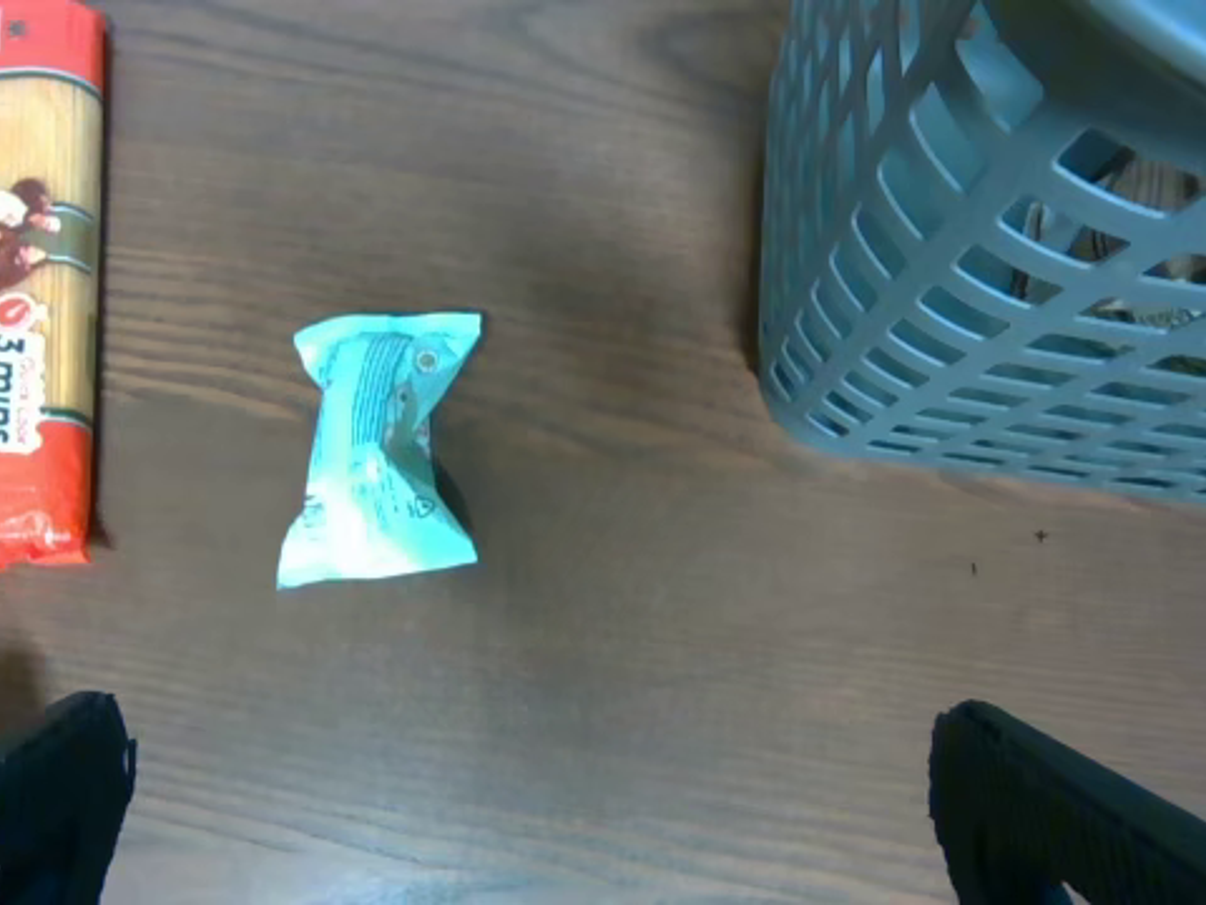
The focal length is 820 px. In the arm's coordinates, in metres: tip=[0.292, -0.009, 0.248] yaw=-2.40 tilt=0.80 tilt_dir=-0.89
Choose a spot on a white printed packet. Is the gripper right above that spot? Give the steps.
White printed packet: pixel (373, 529)
Going straight down, the gripper lands at: (486, 744)
Error right in the picture ≈ -0.048 m
Error up in the picture ≈ 0.081 m
Picture right, in the arm's axes = (cos(yaw), sin(yaw)) = (cos(-2.40), sin(-2.40)) = (-0.737, -0.675)
Picture up, in the arm's axes = (-sin(yaw), cos(yaw)) = (0.675, -0.737)
Move = error right · picture right + error up · picture up = -0.048 · (-0.737, -0.675) + 0.081 · (0.675, -0.737) = (0.090, -0.027) m
Goal = tip + move = (0.292, -0.009) + (0.090, -0.027) = (0.382, -0.036) m
Distance to move = √(0.090² + (-0.027)²) = 0.094 m
Lined up (within 0.02 m)? 0.094 ≥ 0.02, so no
